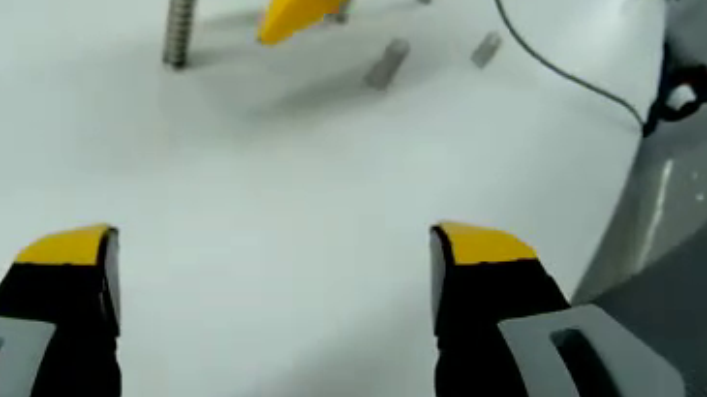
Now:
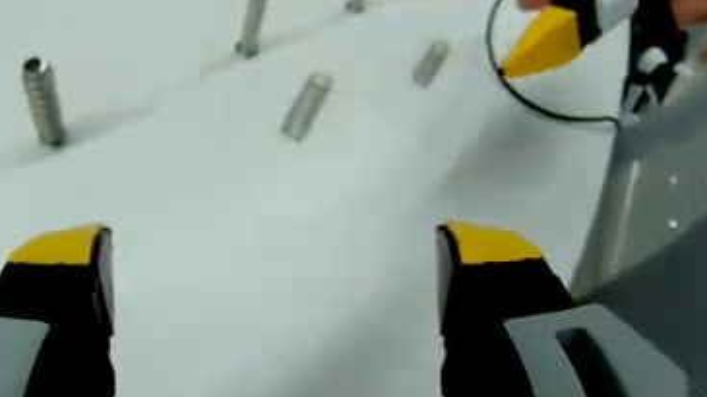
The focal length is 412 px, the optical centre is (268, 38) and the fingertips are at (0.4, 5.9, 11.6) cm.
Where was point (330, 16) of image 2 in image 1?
[404, 2]
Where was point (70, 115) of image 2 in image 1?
[188, 45]
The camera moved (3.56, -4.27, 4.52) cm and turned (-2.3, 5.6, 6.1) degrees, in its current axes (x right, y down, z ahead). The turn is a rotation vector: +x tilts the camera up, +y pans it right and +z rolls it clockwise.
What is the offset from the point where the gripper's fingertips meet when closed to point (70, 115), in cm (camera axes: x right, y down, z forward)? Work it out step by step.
In image 1: (188, 45)
Lens distortion: too large to triangulate
Depth by eye ≈ 21.2 cm
Right of the camera ≈ -11.2 cm
Down from the camera ≈ 4.4 cm
From the fingertips = (right, down, depth) - fingertips = (-11.2, 4.4, 21.2) - (0.4, 5.9, 11.6) = (-11.6, -1.5, 9.6) cm
Would the fingertips close on that exact spot? no
